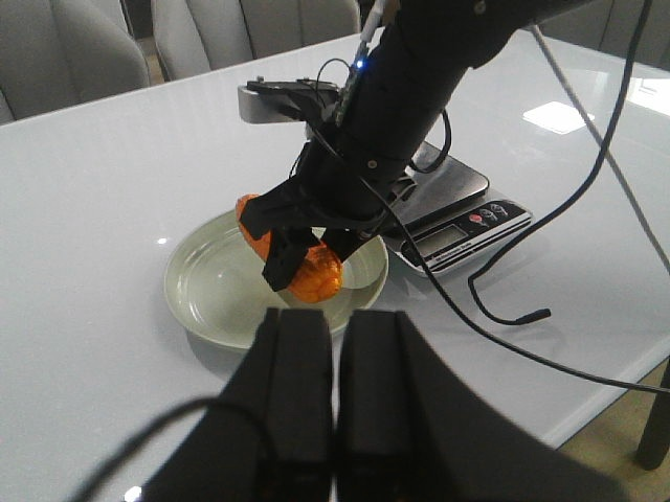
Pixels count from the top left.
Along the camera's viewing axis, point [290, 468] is 73 mm out.
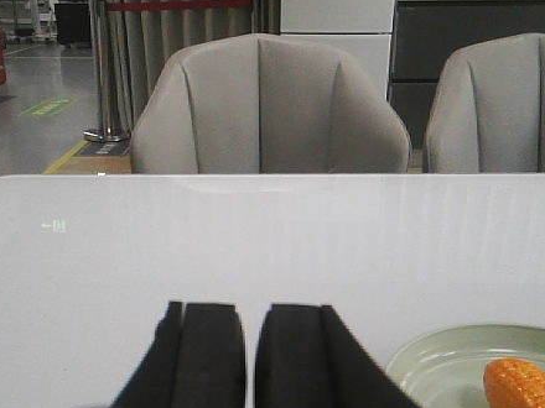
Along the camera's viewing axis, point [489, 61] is 1144 mm out.
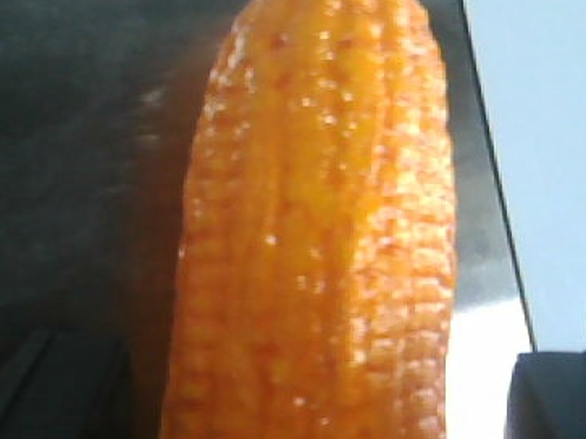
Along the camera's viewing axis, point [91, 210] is 137 mm out.
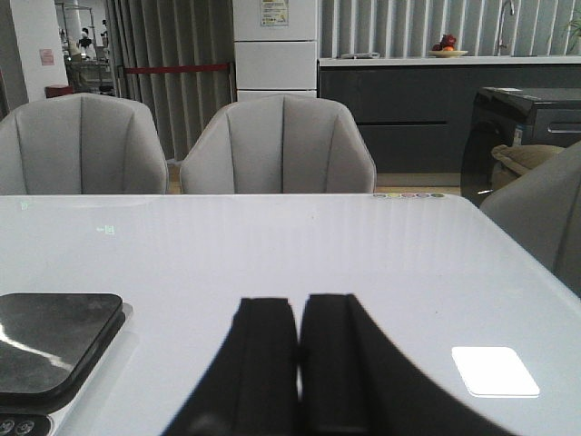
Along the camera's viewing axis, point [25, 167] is 1125 mm out.
